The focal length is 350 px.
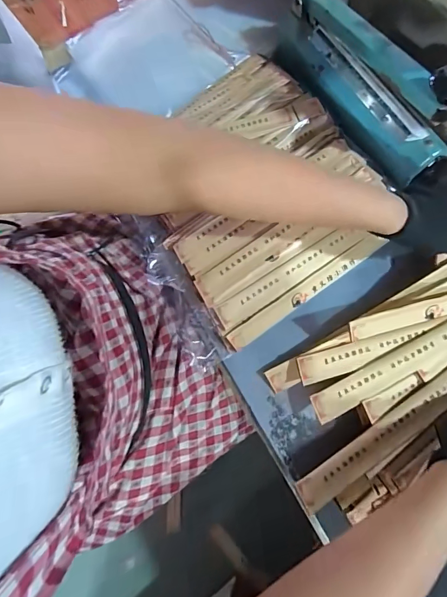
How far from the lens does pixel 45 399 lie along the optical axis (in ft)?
0.888

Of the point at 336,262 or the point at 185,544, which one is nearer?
the point at 336,262

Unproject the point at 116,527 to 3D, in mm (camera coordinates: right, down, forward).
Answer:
(-107, 235, 485)

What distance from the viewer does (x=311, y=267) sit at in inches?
16.69

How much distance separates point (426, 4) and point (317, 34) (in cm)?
14.7

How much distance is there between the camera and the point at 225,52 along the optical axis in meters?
0.476

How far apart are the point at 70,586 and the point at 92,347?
82.8cm

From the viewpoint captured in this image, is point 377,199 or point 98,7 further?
point 98,7

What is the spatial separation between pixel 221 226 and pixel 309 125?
186 mm

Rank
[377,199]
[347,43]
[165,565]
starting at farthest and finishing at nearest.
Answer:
1. [165,565]
2. [347,43]
3. [377,199]

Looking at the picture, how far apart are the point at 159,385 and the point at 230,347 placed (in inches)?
3.68

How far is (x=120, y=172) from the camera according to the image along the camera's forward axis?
0.248 meters

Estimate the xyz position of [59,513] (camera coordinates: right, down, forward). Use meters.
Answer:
(-0.094, 0.122, 0.274)

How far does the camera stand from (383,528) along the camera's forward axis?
322 mm

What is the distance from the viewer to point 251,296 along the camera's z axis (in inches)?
16.83

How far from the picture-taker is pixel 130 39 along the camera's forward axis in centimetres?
52.0

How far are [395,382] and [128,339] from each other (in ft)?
0.999

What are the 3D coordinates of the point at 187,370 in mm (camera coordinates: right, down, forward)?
(-36, 76, 470)

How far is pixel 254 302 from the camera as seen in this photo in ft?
1.413

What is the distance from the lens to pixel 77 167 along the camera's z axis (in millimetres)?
230

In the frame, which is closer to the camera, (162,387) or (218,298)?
(218,298)

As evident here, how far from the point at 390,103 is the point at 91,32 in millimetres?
488

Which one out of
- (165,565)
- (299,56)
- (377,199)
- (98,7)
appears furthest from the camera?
(165,565)
